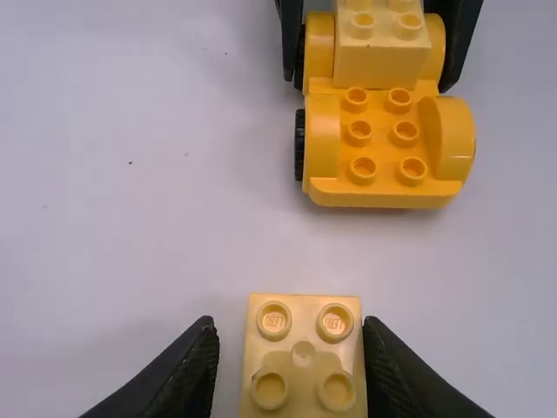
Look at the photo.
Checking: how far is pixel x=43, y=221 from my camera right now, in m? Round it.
0.13 meters, roughly.
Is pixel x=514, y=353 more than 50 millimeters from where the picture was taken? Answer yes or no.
Yes.
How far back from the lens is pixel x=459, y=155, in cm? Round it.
11 centimeters.
